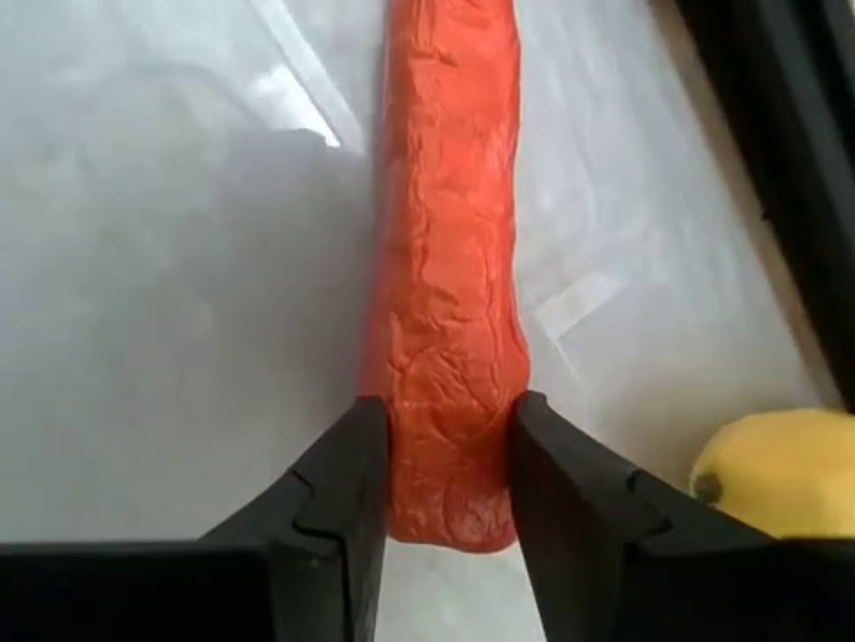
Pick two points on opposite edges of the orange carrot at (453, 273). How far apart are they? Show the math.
Actual size: about 2.3 cm
Endpoints: (380, 267), (512, 278)
Size in pixels = sqrt((512 - 380)^2 + (278 - 267)^2) = 132 px
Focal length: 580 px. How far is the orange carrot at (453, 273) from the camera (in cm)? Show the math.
Depth = focal length * actual size / size in pixels = 580 * 2.3 / 132 = 10.1 cm
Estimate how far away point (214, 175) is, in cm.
11.4
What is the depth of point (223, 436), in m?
0.123
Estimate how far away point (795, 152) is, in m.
0.127
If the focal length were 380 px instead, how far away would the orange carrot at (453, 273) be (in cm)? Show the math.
Depth = focal length * actual size / size in pixels = 380 * 2.3 / 132 = 6.6 cm
